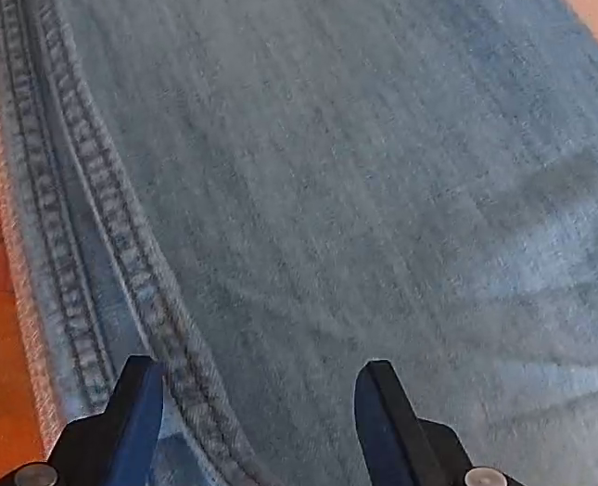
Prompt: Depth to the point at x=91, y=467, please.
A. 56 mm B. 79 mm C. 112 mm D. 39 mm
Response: B. 79 mm

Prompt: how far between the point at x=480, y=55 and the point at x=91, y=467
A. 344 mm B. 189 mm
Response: B. 189 mm

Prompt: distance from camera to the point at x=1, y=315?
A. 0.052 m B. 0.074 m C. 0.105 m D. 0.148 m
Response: D. 0.148 m

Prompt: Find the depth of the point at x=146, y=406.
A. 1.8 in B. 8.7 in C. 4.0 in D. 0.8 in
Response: C. 4.0 in

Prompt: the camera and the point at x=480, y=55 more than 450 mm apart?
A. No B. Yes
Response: A. No

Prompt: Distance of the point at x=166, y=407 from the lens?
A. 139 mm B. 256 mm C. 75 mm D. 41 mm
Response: A. 139 mm

